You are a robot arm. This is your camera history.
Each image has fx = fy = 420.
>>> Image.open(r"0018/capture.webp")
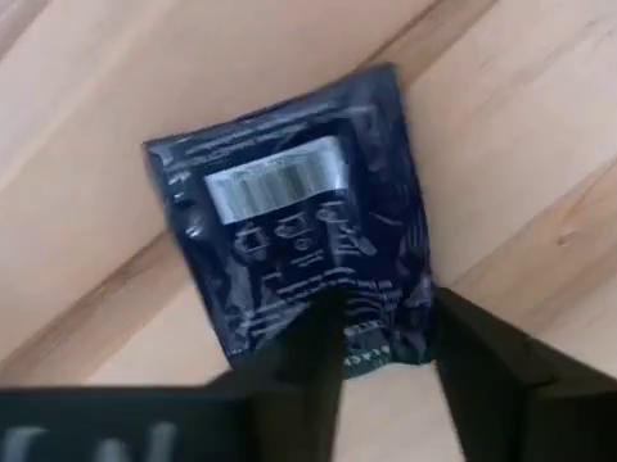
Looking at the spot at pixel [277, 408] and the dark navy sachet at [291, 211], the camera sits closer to the spot at pixel [277, 408].
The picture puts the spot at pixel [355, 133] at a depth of 83 mm.
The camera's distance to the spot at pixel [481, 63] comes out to 82 mm.
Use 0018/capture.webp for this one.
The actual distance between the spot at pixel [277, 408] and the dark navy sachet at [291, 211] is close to 49 mm.
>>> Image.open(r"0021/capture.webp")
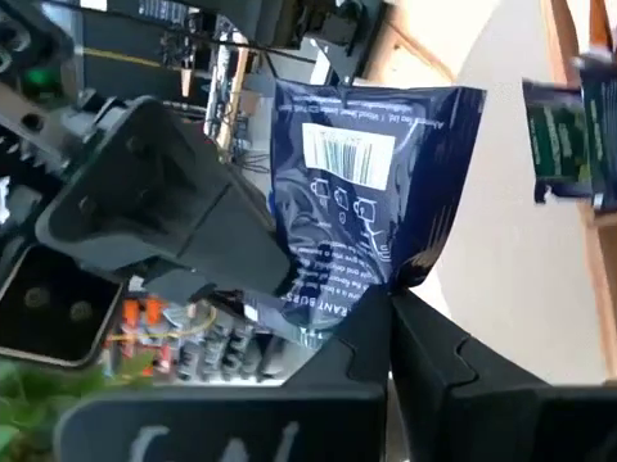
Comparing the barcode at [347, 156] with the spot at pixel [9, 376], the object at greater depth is the spot at pixel [9, 376].
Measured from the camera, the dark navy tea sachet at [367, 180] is 98 mm away.
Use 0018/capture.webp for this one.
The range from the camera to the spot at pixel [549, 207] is 88 mm.
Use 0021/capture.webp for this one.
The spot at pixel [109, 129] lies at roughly 145 mm from the camera.
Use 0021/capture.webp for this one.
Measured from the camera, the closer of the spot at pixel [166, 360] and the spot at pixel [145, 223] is the spot at pixel [145, 223].
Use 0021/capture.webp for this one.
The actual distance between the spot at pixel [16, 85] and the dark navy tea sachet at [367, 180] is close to 120 mm.
